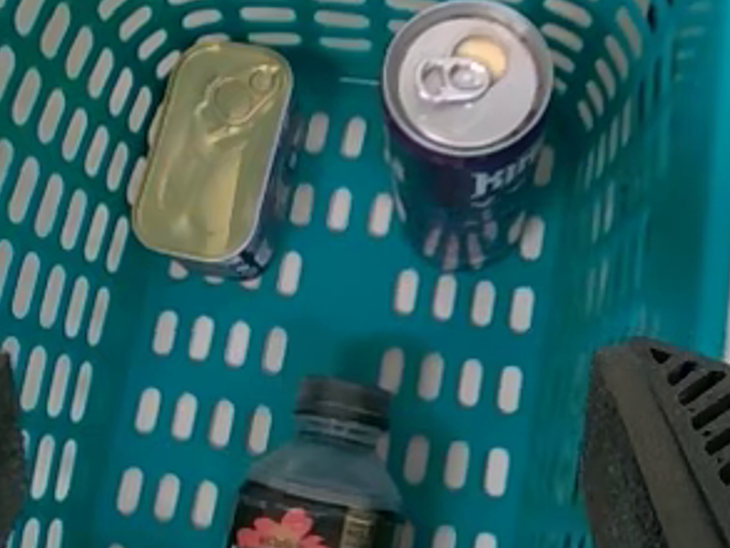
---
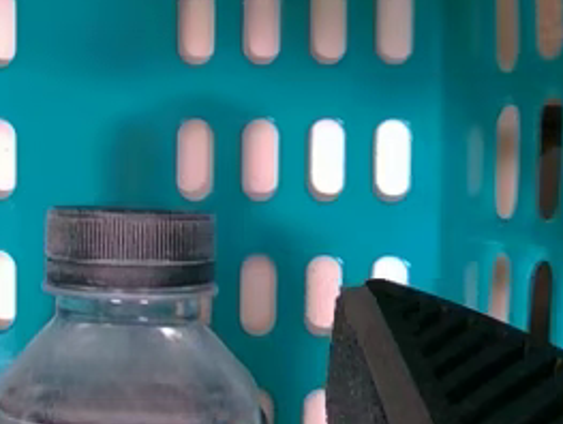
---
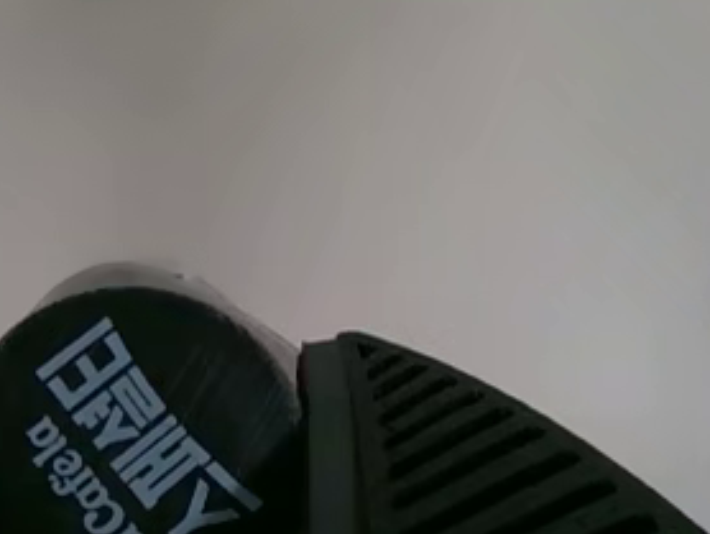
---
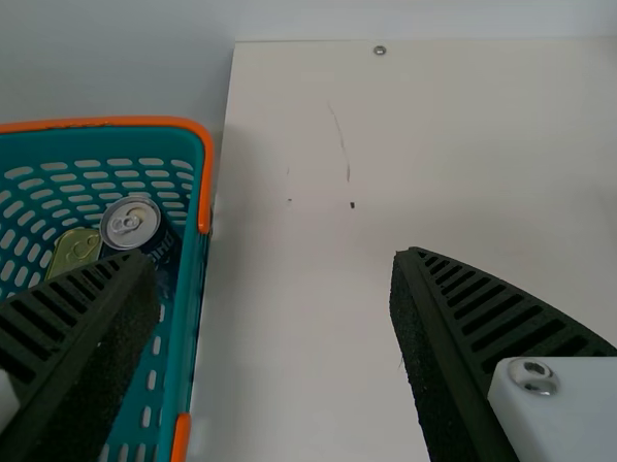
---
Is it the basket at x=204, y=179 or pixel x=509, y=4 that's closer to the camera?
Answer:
The basket at x=204, y=179.
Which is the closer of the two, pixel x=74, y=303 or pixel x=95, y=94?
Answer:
Pixel x=74, y=303.
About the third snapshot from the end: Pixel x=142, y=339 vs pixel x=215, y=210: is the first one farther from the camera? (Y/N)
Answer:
N.
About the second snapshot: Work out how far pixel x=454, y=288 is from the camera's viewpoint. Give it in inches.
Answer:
Approximately 9.0 inches.
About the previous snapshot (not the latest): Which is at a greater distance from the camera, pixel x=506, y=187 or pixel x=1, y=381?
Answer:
Pixel x=506, y=187.
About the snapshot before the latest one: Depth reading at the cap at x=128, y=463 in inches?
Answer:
Approximately 4.1 inches.
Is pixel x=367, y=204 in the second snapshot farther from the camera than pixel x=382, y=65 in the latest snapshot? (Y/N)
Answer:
N.
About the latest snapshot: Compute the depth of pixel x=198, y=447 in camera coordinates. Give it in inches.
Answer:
Approximately 11.4 inches.
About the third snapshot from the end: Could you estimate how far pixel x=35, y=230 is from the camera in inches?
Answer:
Approximately 9.1 inches.
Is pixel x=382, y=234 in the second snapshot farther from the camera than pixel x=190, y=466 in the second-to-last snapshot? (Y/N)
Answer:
Y.
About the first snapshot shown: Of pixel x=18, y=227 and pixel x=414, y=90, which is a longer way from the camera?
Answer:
Pixel x=18, y=227.
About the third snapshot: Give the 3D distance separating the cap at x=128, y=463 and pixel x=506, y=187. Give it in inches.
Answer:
Approximately 12.1 inches.
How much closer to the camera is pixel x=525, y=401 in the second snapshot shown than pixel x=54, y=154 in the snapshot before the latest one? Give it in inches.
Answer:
10.8 inches.
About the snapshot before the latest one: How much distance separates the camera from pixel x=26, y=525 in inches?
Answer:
Approximately 4.1 inches.
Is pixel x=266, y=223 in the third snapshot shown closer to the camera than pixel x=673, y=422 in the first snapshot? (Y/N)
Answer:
N.
